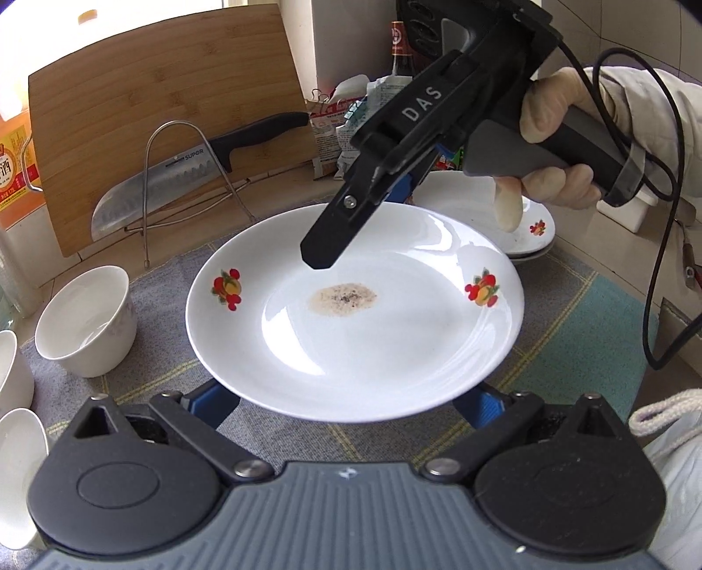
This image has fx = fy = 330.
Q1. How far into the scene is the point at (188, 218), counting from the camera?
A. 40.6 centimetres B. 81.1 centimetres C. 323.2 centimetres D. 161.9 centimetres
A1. A. 40.6 centimetres

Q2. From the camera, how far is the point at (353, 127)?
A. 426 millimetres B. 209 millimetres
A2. A. 426 millimetres

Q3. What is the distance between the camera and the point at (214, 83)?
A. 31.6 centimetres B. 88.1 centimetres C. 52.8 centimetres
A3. A. 31.6 centimetres

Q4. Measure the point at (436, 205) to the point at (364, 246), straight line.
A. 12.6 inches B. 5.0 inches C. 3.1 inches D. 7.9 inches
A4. D. 7.9 inches

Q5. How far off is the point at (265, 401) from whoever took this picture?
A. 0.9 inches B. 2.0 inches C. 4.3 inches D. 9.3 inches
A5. C. 4.3 inches

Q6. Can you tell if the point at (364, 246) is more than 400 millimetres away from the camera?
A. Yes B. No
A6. B. No

